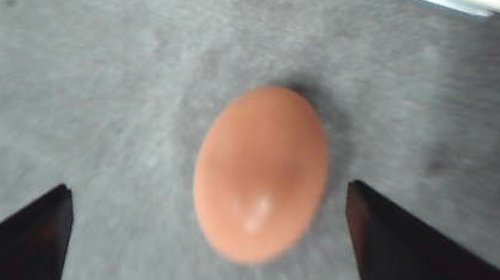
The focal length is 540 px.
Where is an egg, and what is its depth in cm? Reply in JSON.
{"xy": [260, 173], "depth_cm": 17.1}
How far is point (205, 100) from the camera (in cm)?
21.8
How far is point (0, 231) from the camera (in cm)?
9.8
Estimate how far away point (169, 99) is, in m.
0.22
